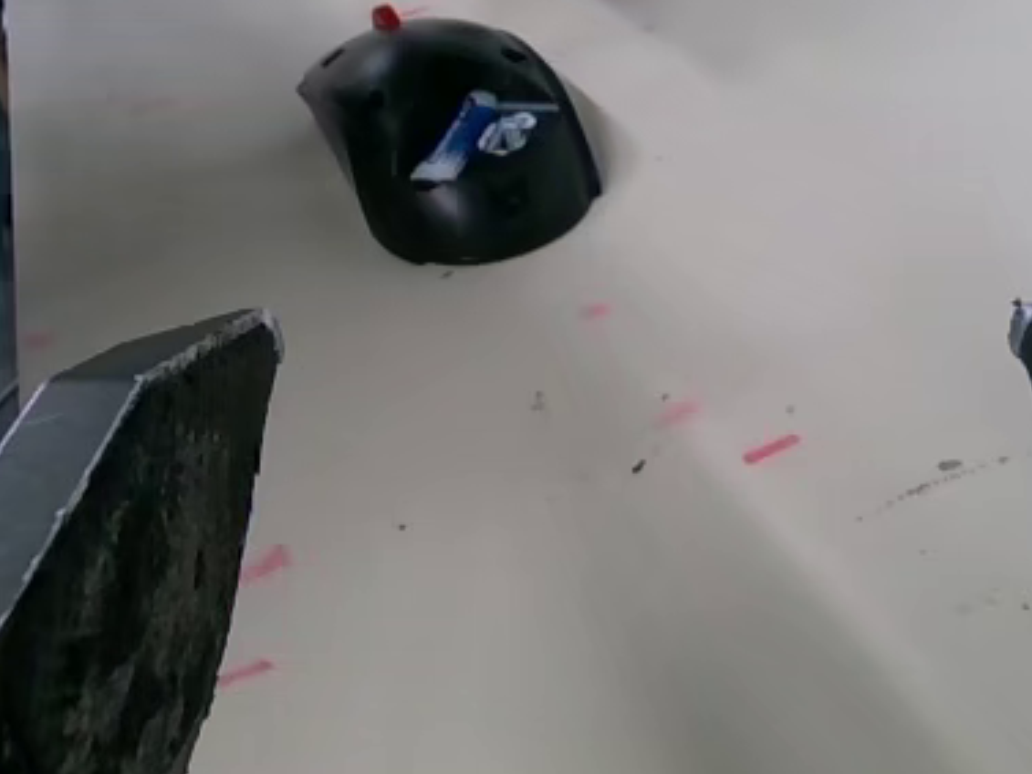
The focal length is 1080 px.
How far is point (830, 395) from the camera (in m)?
0.210
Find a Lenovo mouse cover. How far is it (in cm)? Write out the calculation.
Position in the image: (455, 138)
Endpoints: (357, 190), (558, 85)
Size in the image = √((558 - 357)² + (190 - 85)²) = 227 px
Real size ≈ 5.6 cm
Distance from the camera = focal length · real size / size in the image = 1080 · 5.6 / 227 = 26.6 cm
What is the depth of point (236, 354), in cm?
9.3
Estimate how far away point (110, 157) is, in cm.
31.4
